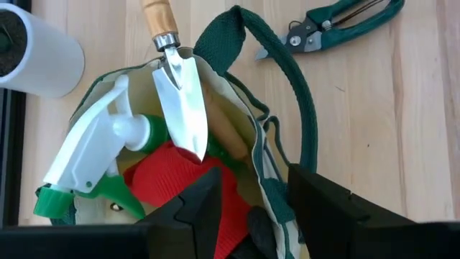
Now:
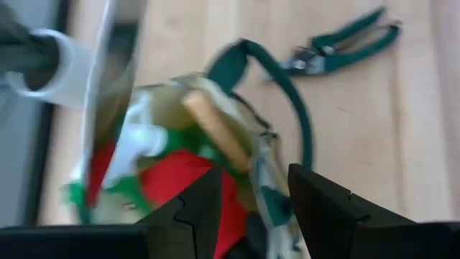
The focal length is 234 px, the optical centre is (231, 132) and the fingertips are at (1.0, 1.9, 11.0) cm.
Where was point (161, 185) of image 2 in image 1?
[152, 183]
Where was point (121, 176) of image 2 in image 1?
[104, 175]
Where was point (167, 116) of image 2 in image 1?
[145, 102]
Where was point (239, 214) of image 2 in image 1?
[243, 210]
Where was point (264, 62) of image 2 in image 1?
[260, 34]
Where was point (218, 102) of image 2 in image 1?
[213, 83]
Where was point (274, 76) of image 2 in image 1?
[270, 52]
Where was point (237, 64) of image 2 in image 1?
[230, 37]
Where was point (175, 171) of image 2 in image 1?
[166, 167]
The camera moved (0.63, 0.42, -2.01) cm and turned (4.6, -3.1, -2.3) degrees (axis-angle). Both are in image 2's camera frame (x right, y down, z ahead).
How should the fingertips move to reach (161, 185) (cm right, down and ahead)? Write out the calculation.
Match in image 1: (152, 183)
Lens distortion: small
Without the rotation = (152, 183) rotated by (-4.6, 3.1, 2.3) degrees = (162, 199)
Shift in y = 199 - 185 = 14 px
Pixels from centre = 199 - 132 = 67 px
Depth = (focal length × move down - pixels from centre × move ahead) / shift = (234 × 0.42 - 67 × (-2.01)) / 14 = (98.28 - (-134.67)) / 14 = 232.95 / 14 = 16.6 cm
Right of the camera = (x - centre x) × depth / focal length = (161 - 231) × 16.6 / 234 = -5.0 cm
Down from the camera = (y - centre y) × depth / focal length = (185 - 132) × 16.6 / 234 = 3.8 cm
From the fingertips = (right, down, depth) - fingertips = (-5.0, 3.8, 16.6) - (1.0, 1.9, 11.0) = (-6.0, 1.9, 5.6) cm
If I closed now, would that point be between the fingertips? no
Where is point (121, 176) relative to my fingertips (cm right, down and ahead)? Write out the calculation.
Match in image 1: (104, 175)
Lens distortion: small
Without the rotation = (104, 175) rotated by (-4.6, 3.1, 2.3) degrees = (116, 188)
Shift in y = 188 - 176 = 12 px
Pixels from centre = 188 - 132 = 56 px
Depth = (focal length × move down - pixels from centre × move ahead) / shift = (234 × 0.42 - 56 × (-2.01)) / 12 = (98.28 - (-112.56)) / 12 = 210.84 / 12 = 17.6 cm
Right of the camera ≈ -8.4 cm
Down from the camera ≈ 3.4 cm
From the fingertips = (right, down, depth) - fingertips = (-8.4, 3.4, 17.6) - (1.0, 1.9, 11.0) = (-9.4, 1.5, 6.6) cm
If I closed now, would that point be between the fingertips? no
